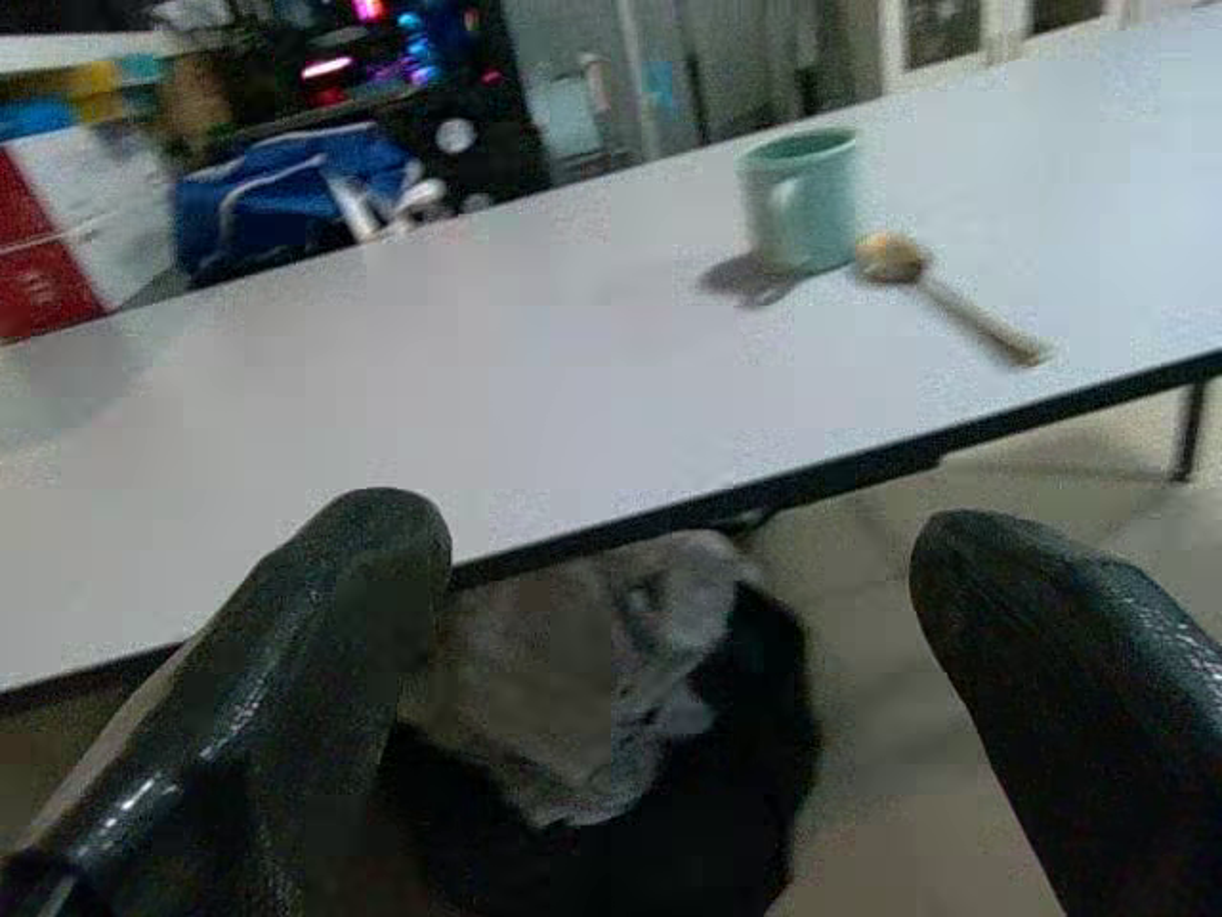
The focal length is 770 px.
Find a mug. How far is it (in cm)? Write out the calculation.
Position in the image: (799, 180)
Edges: (743, 200), (854, 200)
Span in pixels = 854 - 743 = 111 px
True span ≈ 7.1 cm
Distance from the camera = focal length · true span / span in pixels = 770 · 7.1 / 111 = 49.3 cm
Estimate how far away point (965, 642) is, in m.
0.089
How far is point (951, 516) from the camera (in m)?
0.097
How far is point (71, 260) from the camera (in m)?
0.948
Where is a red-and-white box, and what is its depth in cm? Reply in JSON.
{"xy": [86, 220], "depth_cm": 98.6}
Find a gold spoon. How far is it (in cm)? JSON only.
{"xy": [888, 256], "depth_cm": 48.1}
